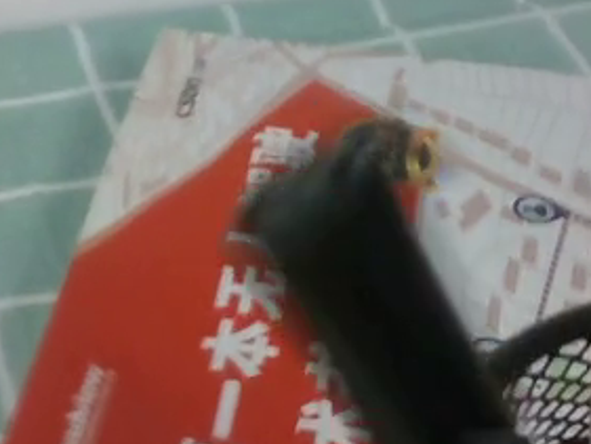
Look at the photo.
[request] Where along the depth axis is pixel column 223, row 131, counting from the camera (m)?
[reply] 0.353 metres.
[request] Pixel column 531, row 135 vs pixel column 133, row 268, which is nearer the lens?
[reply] Pixel column 133, row 268.
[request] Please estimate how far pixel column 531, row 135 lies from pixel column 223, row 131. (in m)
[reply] 0.093 metres.
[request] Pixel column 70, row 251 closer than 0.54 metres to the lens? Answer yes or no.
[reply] Yes.
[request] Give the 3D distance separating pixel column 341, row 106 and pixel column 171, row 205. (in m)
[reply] 0.074 metres.
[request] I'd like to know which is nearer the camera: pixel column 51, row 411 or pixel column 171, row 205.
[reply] Pixel column 51, row 411.
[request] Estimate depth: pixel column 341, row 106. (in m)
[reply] 0.375 metres.
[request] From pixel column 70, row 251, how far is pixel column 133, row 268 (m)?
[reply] 0.033 metres.
